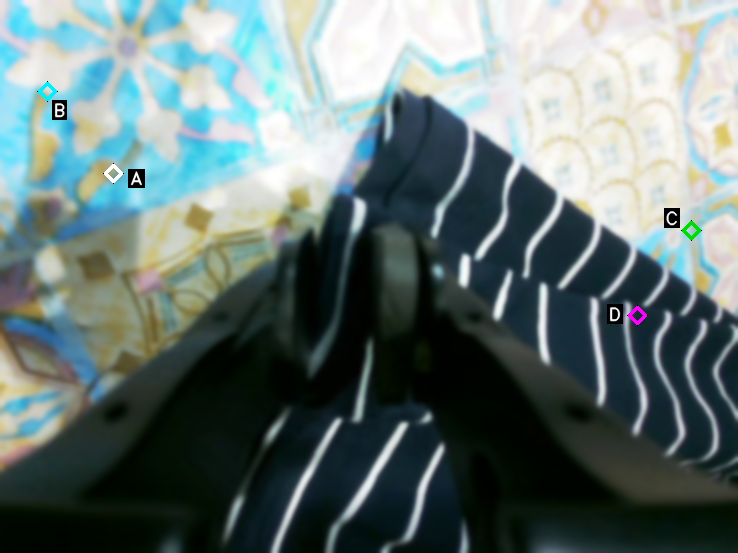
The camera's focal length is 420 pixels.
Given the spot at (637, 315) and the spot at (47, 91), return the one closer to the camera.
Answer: The spot at (47, 91) is nearer the lens.
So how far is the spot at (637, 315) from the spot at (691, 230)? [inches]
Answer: 2.4 inches
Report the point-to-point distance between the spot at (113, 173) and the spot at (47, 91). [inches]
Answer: About 1.1 inches, straight-line.
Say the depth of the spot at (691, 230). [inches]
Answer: Looks like 8.7 inches.
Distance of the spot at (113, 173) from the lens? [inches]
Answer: 4.9 inches from the camera.
